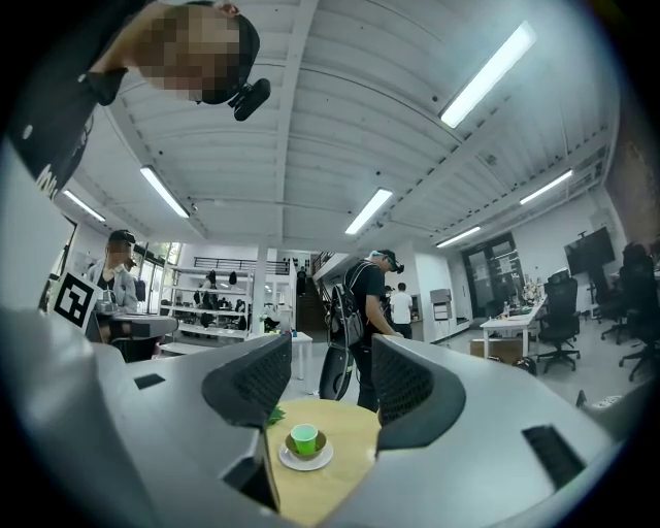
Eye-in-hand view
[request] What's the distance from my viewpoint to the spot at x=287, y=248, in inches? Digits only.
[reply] 146.6
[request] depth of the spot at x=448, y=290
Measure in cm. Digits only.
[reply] 287.3
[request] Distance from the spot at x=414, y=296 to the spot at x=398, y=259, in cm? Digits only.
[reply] 110.4
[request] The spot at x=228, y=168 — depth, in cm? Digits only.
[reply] 165.4
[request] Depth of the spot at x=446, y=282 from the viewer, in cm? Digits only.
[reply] 370.9
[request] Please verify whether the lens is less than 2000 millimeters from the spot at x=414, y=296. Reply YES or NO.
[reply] NO
